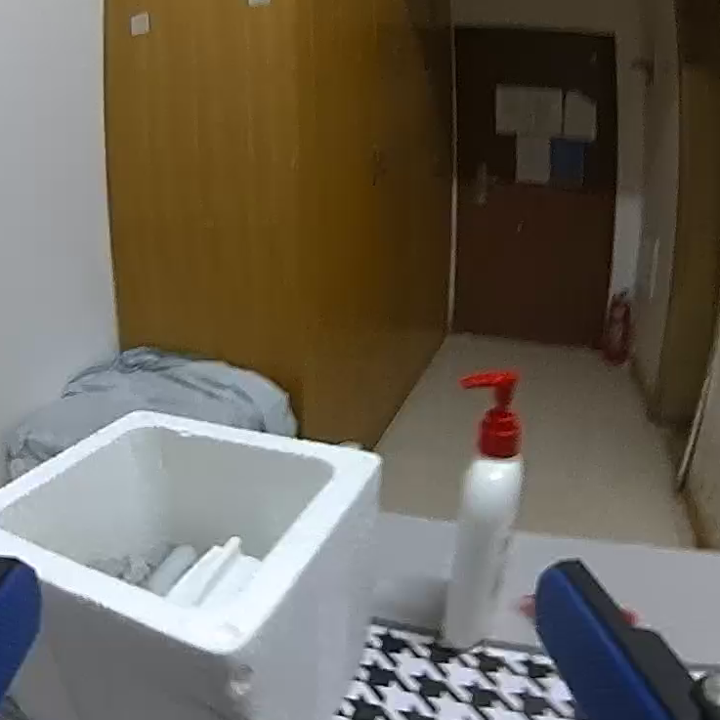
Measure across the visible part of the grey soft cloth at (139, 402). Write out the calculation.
Real span ≈ 64.0 cm
Edge pixels: (23, 420), (271, 383)
Span in pixels = sqrt((271 - 23)^2 + (420 - 383)^2) = 251 px
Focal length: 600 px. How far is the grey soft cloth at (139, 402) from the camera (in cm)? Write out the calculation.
Distance from the camera = focal length * real span / span in pixels = 600 * 64.0 / 251 = 153.0 cm
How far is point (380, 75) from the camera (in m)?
1.89
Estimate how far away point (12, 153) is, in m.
1.25
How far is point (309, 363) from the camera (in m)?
1.59
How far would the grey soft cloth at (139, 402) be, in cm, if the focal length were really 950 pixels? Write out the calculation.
Distance from the camera = focal length * real span / span in pixels = 950 * 64.0 / 251 = 242.2 cm
